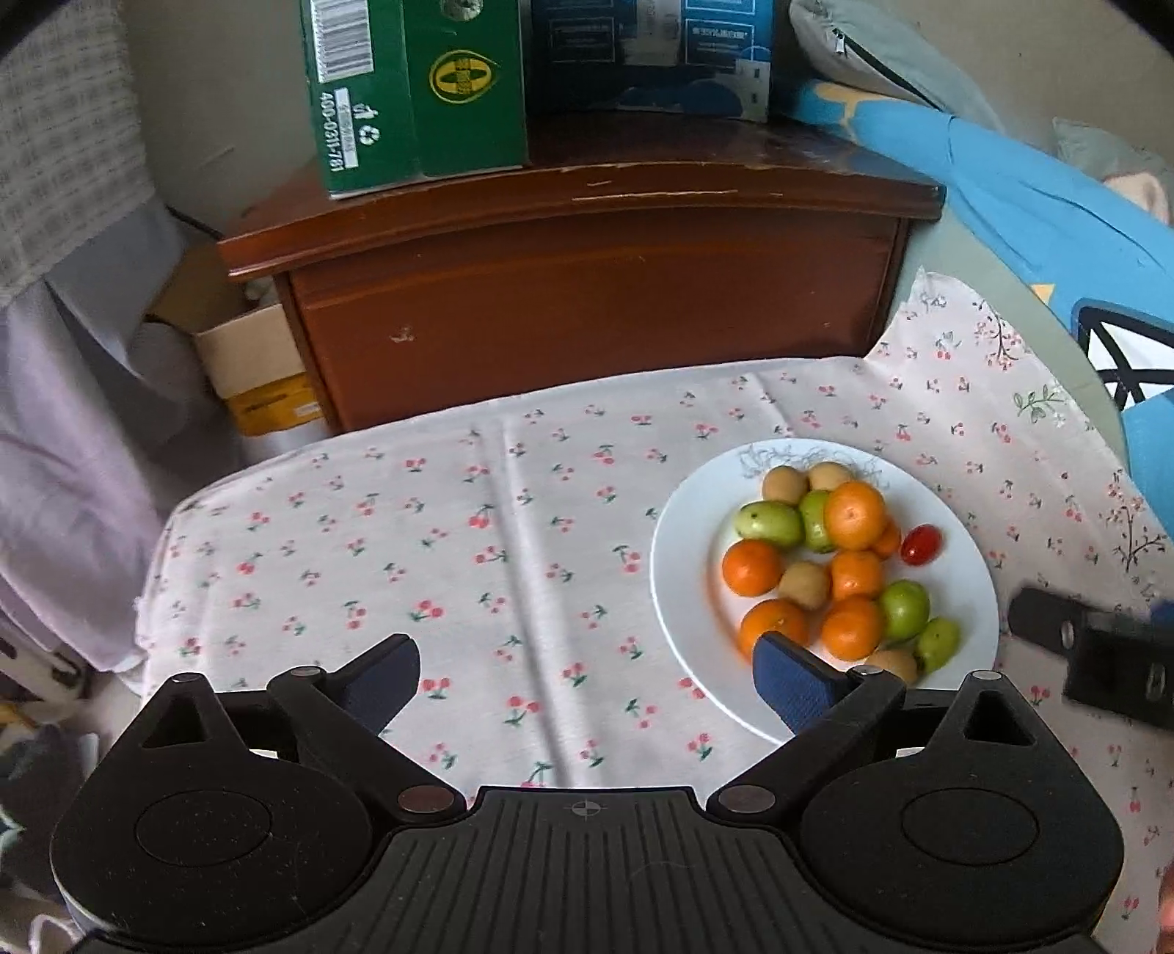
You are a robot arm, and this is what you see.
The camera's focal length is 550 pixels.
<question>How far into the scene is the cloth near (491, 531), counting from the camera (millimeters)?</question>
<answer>Depth: 311 millimeters.</answer>
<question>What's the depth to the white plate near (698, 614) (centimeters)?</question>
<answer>The depth is 26.0 centimeters.</answer>
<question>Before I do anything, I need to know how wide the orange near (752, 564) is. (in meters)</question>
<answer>Roughly 0.031 meters.</answer>
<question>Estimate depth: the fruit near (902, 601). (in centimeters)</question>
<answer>Roughly 23.4 centimeters from the viewpoint.</answer>
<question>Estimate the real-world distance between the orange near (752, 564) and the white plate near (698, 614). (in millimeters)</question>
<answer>Roughly 36 millimeters.</answer>
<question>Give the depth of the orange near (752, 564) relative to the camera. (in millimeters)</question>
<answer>260 millimeters, roughly.</answer>
